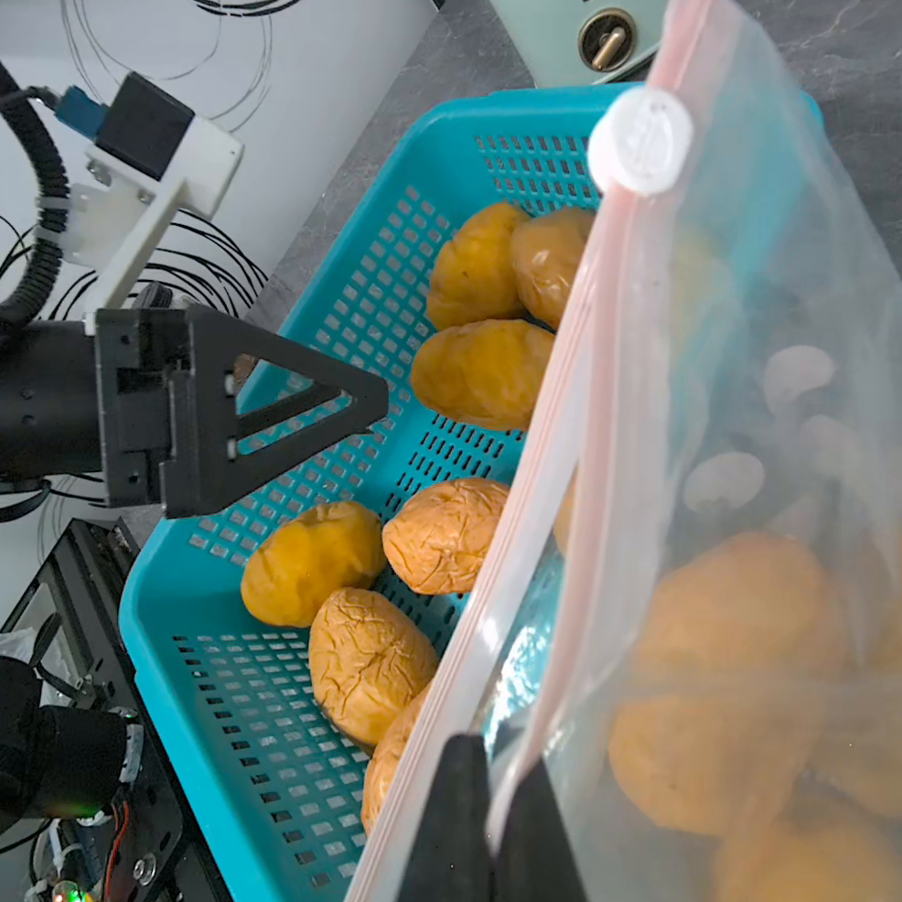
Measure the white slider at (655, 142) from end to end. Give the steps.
Actual span ~ 1.6 cm
Endpoints: (589, 142), (692, 142)
Span in the image = 692 - 589 = 103 px
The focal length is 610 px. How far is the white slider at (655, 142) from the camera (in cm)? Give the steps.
Distance from the camera = focal length * actual span / span in the image = 610 * 1.6 / 103 = 9.5 cm
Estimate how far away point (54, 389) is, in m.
0.217
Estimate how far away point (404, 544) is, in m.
0.314
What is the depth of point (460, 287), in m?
0.386
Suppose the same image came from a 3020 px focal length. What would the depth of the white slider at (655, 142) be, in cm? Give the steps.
Distance from the camera = focal length * actual span / span in the image = 3020 * 1.6 / 103 = 46.9 cm
